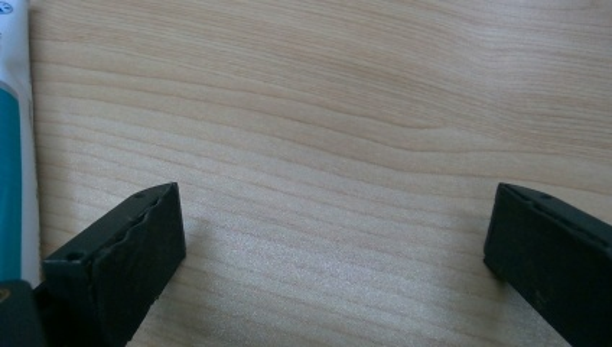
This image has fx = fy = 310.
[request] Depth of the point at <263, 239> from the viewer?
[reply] 9.8 centimetres
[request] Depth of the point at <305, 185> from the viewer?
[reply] 10.6 centimetres
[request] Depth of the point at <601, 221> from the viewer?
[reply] 6.4 centimetres
